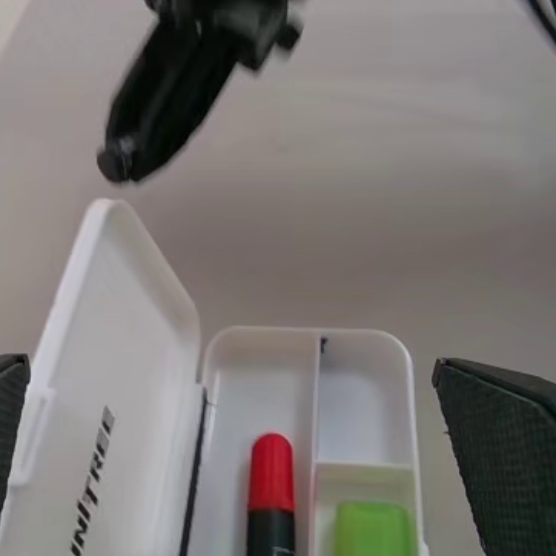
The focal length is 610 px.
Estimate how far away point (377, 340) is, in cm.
24.4
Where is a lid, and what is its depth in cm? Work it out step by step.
Position in the image: (373, 542)
Edges: (333, 551), (410, 555)
Size in the image = √((410 - 333)² + (555 - 551)²) = 77 px
Physical size ≈ 2.5 cm
Depth = focal length · physical size / size in the image = 610 · 2.5 / 77 = 19.8 cm
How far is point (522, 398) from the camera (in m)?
0.077
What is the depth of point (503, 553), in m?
0.080
